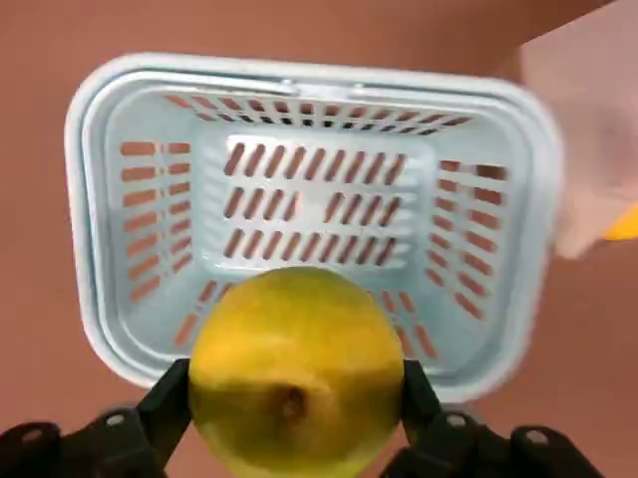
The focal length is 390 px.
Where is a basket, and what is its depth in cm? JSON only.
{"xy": [217, 171], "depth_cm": 42.3}
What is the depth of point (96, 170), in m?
0.252
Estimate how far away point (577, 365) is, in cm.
49.7
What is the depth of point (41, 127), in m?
0.407
